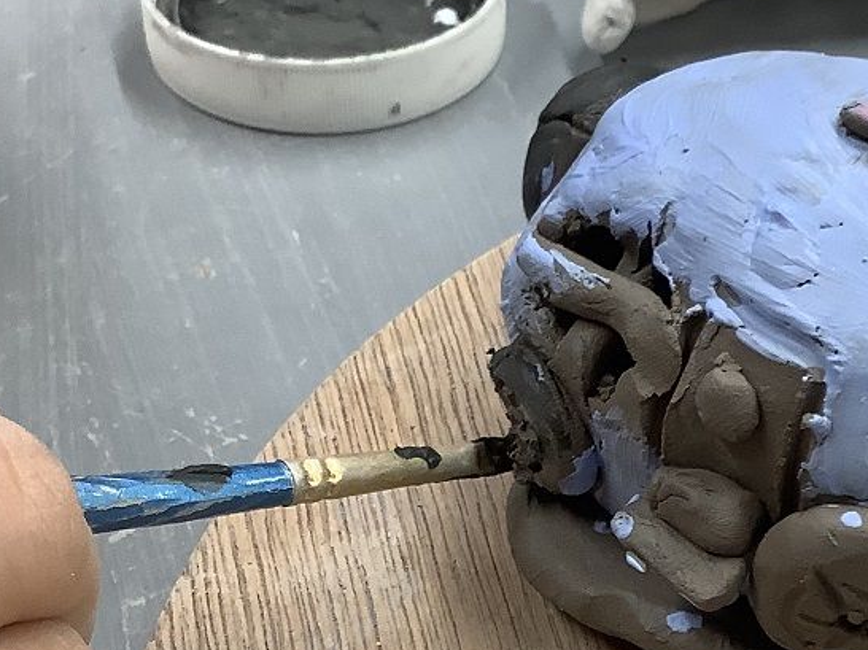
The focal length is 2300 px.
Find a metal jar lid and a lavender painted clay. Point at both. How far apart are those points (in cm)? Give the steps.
Metal jar lid: pixel (321, 77), depth ≈ 40.6 cm
Lavender painted clay: pixel (835, 377), depth ≈ 27.0 cm
Difference in the image plane ≈ 9.5 cm
Depth difference = 40.6 − 27.0 = 13.6 cm
Distance = √(difference in the image plane² + depth difference²) = √(9.5² + 13.6²) = 16.6 cm
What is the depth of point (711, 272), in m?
0.28
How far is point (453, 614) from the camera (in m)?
0.31
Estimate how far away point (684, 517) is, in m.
0.28
